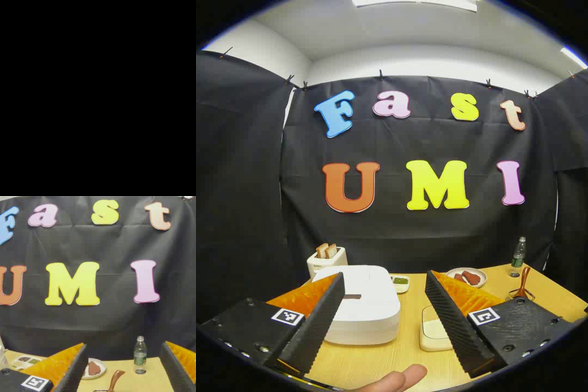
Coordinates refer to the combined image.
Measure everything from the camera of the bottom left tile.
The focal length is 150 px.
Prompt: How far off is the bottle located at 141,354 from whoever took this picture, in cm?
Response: 62.3 centimeters.

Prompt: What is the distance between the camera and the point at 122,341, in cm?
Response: 91.9 centimeters.

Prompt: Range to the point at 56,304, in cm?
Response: 92.5 centimeters.

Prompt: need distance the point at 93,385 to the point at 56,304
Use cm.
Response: 58.0 centimeters.

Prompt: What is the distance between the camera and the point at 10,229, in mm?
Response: 903 millimeters.

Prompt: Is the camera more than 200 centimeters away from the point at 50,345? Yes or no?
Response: No.

